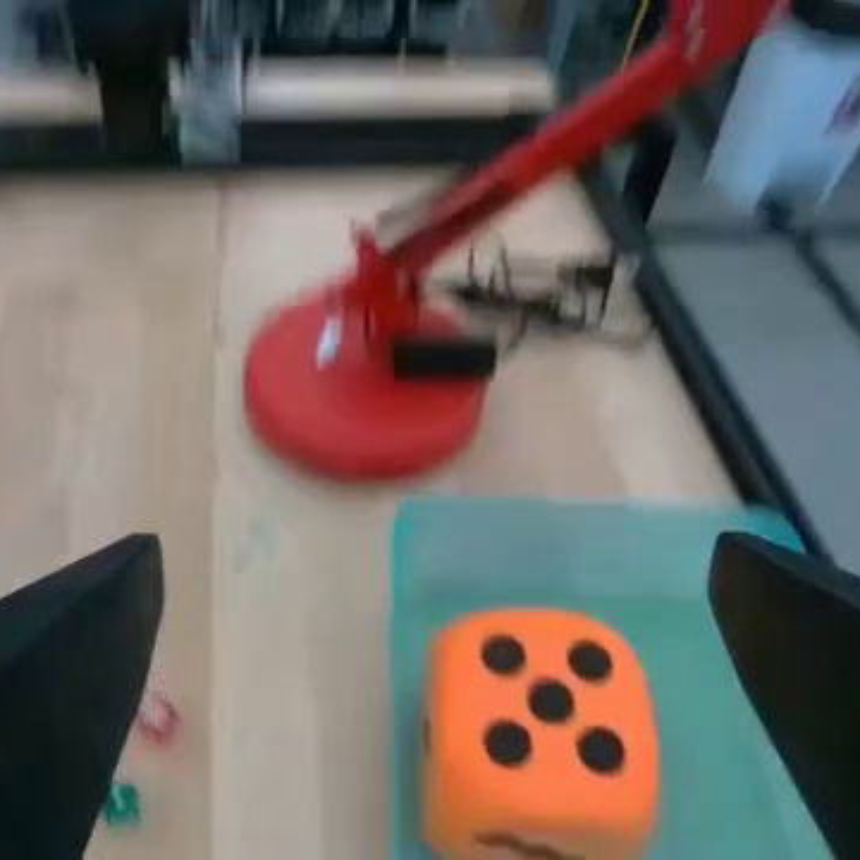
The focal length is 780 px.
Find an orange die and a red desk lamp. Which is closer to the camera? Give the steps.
Orange die: at (538, 789), depth ≈ 26.2 cm
Red desk lamp: at (369, 371), depth ≈ 45.7 cm
Depths: 26.2 < 45.7
Answer: orange die
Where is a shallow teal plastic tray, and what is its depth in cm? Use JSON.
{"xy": [603, 560], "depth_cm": 39.4}
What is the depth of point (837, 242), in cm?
201.7
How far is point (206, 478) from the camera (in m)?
0.436
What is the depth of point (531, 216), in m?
0.610
